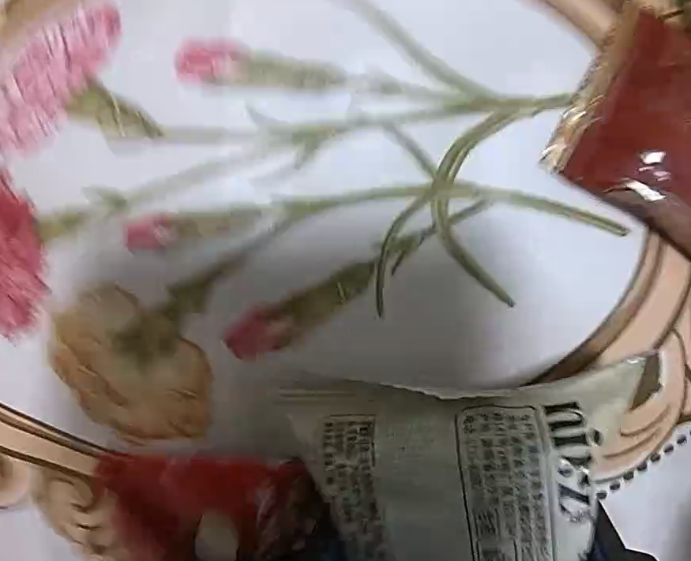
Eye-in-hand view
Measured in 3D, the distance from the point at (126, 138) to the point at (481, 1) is 86 mm.
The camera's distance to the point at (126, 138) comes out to 104 mm.
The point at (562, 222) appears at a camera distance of 97 mm.
